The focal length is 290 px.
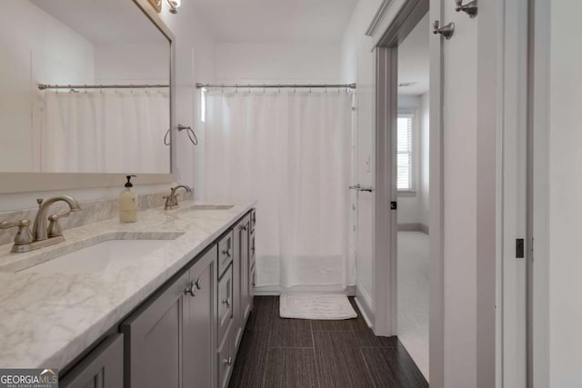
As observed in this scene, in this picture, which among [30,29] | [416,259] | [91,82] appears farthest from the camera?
[416,259]

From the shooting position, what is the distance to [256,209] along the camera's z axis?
8.80 ft

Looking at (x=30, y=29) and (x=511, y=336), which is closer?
(x=511, y=336)

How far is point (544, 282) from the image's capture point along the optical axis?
2.59 ft

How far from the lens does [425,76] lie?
444 cm

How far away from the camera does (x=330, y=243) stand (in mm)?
2678

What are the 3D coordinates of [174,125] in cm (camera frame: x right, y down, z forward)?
(-83, -48, 207)

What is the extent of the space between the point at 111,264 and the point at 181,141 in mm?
1344

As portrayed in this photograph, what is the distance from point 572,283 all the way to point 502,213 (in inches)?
11.5

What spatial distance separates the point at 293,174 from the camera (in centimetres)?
268

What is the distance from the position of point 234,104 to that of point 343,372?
223 cm

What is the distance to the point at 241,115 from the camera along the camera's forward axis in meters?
2.66

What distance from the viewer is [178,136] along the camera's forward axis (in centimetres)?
218

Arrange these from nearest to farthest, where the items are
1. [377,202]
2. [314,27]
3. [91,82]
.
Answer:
1. [91,82]
2. [377,202]
3. [314,27]

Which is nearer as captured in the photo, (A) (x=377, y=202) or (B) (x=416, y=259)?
(A) (x=377, y=202)

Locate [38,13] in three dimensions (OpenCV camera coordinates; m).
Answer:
(-0.87, -0.62, 1.01)

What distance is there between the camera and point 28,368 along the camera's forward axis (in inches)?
12.7

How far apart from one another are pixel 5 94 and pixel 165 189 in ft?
3.72

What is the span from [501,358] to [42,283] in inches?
44.9

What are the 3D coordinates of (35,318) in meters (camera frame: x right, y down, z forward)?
(-0.38, 0.18, 0.43)

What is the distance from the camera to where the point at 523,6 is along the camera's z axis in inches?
30.9

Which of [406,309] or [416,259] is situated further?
[416,259]

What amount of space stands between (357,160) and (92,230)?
2.02 metres
